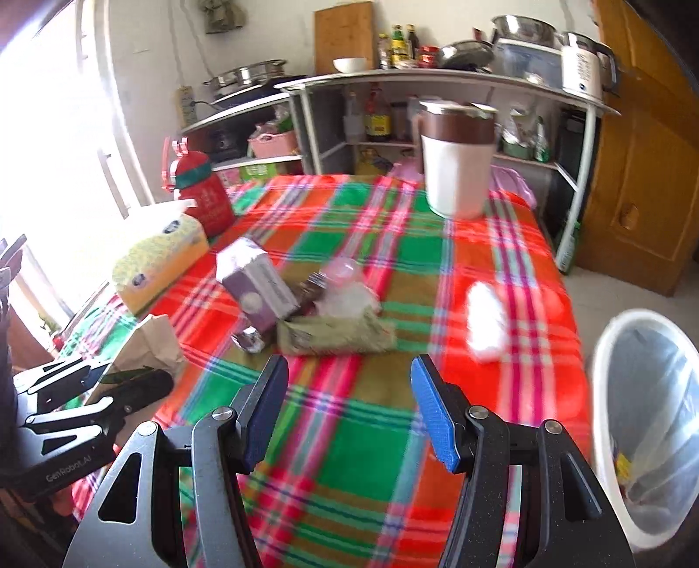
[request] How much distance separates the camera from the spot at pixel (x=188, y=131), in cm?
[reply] Depth: 98.6 cm.
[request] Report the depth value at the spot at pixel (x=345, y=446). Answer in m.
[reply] Roughly 0.137 m.
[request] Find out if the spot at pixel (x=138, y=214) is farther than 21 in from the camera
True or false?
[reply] False
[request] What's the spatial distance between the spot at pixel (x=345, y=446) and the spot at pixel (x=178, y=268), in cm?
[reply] 27.5 cm
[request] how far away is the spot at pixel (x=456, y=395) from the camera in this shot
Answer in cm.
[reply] The spot at pixel (x=456, y=395) sits about 8.5 cm away.
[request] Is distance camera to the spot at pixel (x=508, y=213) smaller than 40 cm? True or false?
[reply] True
